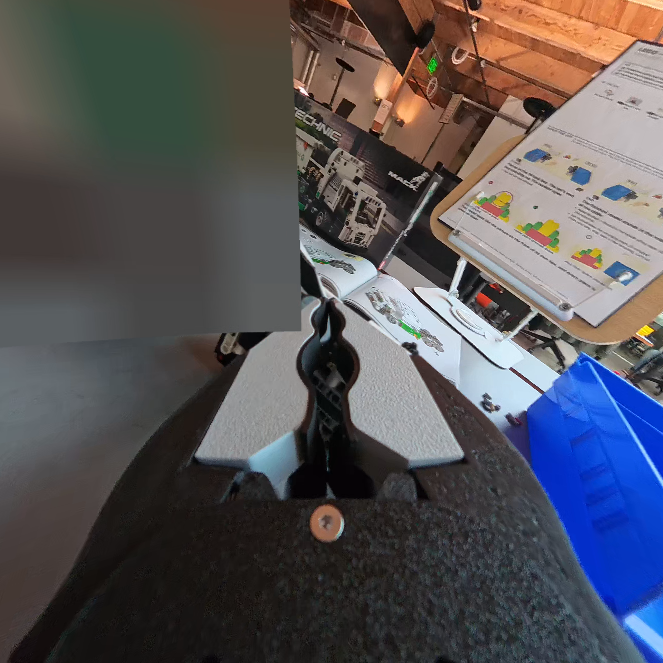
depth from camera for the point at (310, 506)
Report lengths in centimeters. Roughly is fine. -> Approximately 5cm
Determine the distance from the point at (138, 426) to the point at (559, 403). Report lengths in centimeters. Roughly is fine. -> Approximately 41cm
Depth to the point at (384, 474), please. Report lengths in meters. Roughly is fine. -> Approximately 0.07m
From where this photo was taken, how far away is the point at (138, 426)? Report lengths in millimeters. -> Approximately 158mm
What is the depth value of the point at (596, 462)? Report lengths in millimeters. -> Approximately 222mm
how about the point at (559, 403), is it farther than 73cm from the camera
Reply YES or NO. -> NO
